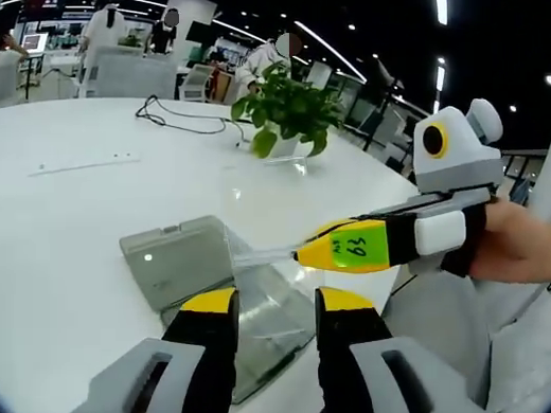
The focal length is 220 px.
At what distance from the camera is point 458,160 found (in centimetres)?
11.7

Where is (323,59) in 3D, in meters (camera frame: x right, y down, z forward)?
(1.209, -3.614, 4.582)

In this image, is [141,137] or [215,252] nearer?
[215,252]

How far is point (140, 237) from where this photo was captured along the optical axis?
0.839ft

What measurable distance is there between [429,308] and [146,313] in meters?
0.399

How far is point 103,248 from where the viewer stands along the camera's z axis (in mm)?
242

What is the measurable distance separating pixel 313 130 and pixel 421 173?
513 mm

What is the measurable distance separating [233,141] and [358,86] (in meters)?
5.210

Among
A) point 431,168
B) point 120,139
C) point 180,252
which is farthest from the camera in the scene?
point 120,139

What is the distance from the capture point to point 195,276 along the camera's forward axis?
253mm

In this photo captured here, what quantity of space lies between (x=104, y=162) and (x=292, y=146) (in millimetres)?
571

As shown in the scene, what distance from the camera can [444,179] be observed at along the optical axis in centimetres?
13.5

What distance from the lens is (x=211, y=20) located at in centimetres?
384.3

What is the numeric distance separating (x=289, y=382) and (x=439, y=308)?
0.243 metres

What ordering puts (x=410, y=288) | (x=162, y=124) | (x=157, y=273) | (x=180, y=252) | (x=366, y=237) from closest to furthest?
(x=366, y=237) < (x=157, y=273) < (x=180, y=252) < (x=410, y=288) < (x=162, y=124)

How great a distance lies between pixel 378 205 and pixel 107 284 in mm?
833

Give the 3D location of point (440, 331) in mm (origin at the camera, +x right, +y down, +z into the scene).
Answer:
(225, 178, 208)

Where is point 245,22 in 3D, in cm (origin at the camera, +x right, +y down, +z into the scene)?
(-73.5, -440.8, 400.5)

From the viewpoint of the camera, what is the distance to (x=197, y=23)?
2.533 metres

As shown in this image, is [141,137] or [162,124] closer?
[141,137]

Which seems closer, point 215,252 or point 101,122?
point 215,252

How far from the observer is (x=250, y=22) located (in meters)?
3.994

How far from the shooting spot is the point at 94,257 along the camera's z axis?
0.732ft
